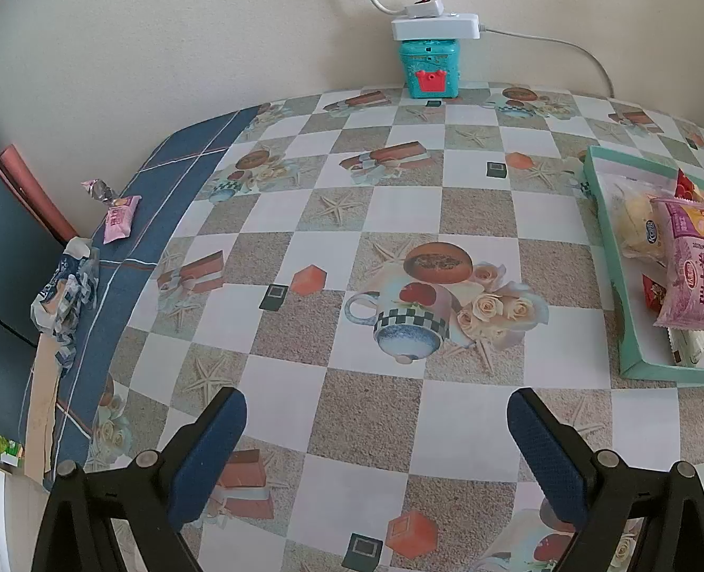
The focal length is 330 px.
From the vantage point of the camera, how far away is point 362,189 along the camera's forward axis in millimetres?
312

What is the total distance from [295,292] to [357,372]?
0.289 ft

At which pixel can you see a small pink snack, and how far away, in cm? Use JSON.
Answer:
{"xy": [121, 217], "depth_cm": 39.0}

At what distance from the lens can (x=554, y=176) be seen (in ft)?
0.874

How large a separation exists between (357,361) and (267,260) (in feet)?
0.437

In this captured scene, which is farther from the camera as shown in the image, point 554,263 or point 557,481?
point 554,263

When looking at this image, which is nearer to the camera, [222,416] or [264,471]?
[222,416]

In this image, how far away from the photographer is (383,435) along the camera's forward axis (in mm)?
184

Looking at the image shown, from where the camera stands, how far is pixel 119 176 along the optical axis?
758 mm

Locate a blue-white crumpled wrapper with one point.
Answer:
(65, 301)

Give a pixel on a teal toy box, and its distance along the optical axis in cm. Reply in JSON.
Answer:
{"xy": [432, 67], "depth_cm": 35.2}

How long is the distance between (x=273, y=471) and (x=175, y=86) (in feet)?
2.294

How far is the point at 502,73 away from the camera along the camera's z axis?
38.4cm

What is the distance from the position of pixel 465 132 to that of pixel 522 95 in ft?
0.509

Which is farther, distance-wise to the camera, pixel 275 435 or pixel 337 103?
pixel 337 103

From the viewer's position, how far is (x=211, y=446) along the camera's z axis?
0.080 meters

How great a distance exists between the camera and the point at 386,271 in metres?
0.252

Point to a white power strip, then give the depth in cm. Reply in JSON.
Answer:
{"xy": [437, 25], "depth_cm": 30.8}

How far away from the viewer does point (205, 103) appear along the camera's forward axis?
0.540 m

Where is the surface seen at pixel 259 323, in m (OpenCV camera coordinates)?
(-0.075, 0.030, 0.253)

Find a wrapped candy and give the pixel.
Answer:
(97, 189)

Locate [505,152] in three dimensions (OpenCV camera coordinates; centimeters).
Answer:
(16.2, -14.6, 29.9)
